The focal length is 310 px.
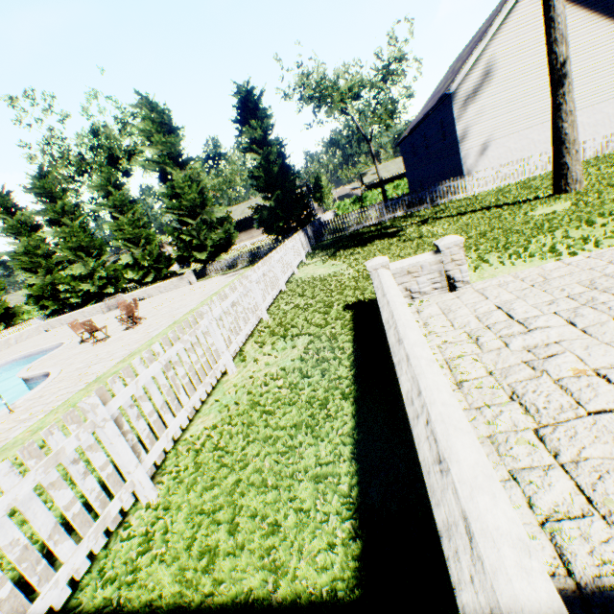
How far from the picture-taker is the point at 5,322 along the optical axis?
29203 millimetres

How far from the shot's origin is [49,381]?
9.66 metres

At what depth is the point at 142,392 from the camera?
3.79m

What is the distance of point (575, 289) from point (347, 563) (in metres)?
4.88

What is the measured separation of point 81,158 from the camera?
3472cm

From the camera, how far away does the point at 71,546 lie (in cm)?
264

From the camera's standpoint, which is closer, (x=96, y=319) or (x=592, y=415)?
(x=592, y=415)

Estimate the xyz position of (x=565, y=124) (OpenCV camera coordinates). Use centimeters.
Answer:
(830, -586, 985)

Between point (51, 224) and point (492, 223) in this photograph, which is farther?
point (51, 224)

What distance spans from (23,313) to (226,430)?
124 ft

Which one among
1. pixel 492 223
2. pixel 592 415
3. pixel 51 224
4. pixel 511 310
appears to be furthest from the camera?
pixel 51 224

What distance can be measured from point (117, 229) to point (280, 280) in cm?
2067

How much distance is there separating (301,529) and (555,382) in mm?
2795

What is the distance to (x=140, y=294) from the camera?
78.8 ft

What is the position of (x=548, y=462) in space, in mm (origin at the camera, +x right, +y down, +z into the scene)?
(1850, 1195, 2354)

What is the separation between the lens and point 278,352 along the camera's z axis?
20.1 feet

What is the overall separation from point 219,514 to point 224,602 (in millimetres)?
748

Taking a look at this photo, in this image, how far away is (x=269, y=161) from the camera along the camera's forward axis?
2284cm

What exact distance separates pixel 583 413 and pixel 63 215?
32.6 meters

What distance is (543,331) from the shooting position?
388cm

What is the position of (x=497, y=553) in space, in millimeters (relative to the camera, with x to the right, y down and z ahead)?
(768, 993, 1238)

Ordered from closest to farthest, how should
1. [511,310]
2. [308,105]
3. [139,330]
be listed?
[511,310] → [139,330] → [308,105]

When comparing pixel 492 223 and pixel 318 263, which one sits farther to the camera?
pixel 318 263
